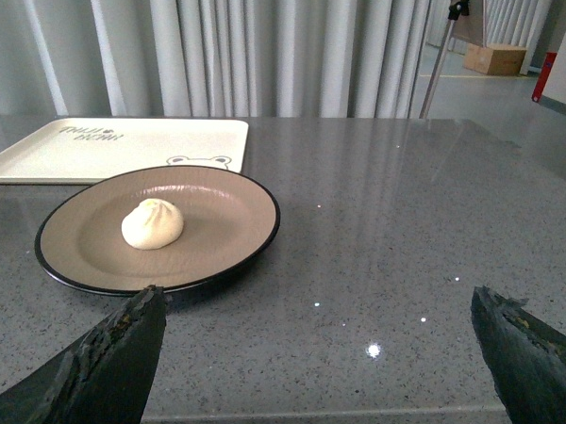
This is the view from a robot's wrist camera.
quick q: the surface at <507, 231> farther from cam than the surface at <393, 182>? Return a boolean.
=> False
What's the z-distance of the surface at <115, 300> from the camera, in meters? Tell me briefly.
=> It's roughly 0.331 m from the lens.
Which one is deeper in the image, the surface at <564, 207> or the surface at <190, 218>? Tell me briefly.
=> My answer is the surface at <564, 207>.
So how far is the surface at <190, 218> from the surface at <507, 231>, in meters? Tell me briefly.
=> About 0.366 m.
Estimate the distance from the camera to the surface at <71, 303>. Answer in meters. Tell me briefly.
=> Estimated at 0.325 m.
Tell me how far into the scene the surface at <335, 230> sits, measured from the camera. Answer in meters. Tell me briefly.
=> About 0.433 m.
